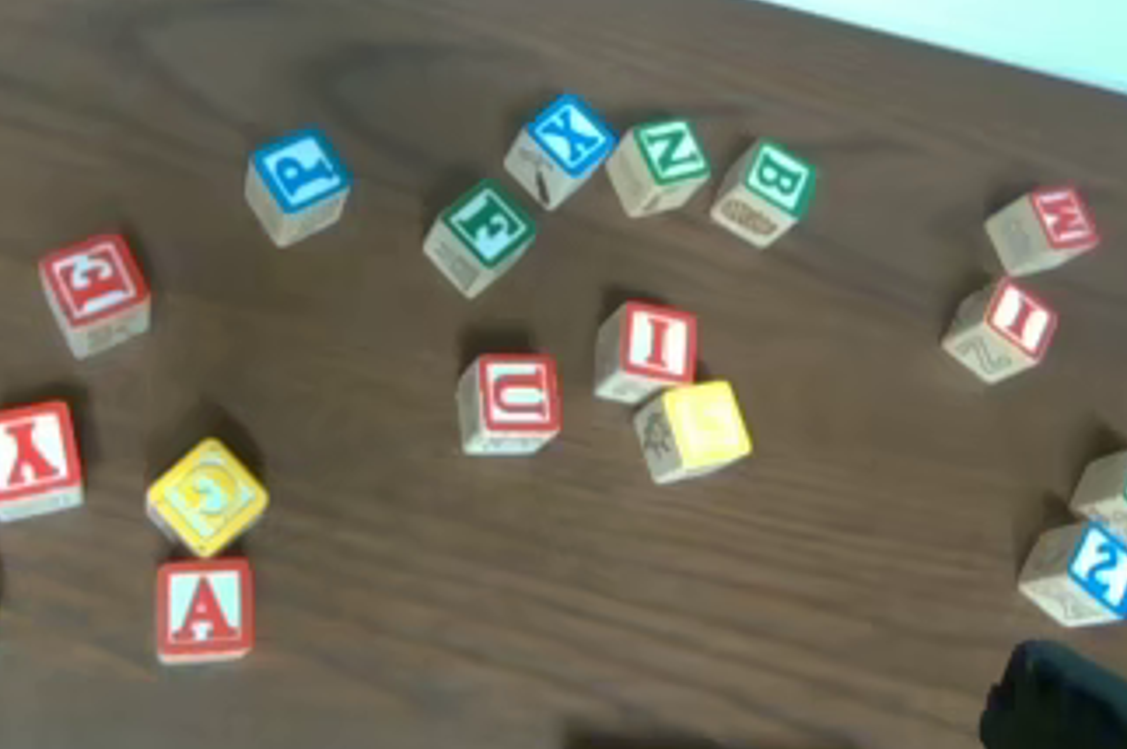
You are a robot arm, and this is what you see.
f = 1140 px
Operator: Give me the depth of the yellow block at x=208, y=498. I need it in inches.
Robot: 15.1 in
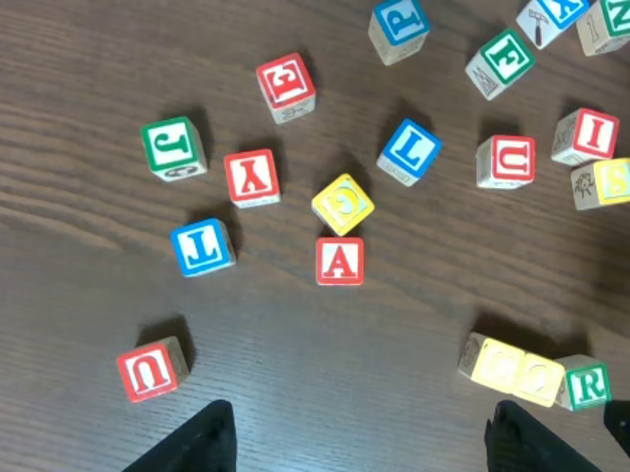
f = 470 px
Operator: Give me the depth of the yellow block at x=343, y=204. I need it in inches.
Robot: 12.0 in
